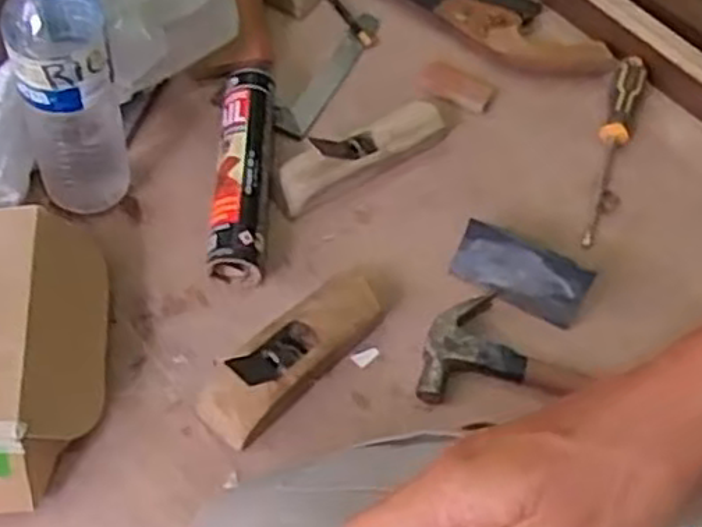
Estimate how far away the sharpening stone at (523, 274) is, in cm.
78.4
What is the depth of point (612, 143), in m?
0.872
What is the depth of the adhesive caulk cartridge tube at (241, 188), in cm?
83.2
